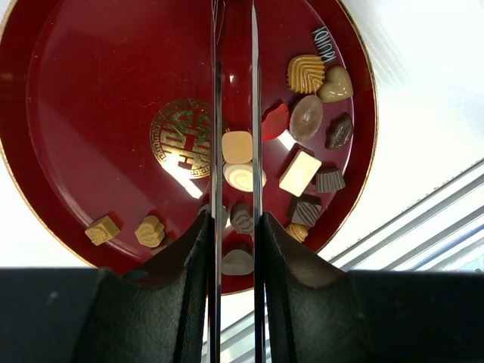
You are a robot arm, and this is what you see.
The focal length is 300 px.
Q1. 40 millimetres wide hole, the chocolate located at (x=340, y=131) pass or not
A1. Yes.

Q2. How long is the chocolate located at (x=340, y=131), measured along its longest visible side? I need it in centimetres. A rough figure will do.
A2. Looks like 3 centimetres.

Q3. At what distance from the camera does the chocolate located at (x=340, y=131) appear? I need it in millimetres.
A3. The depth is 243 millimetres.

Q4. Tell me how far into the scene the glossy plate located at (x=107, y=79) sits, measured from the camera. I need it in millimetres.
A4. It's 241 millimetres away.

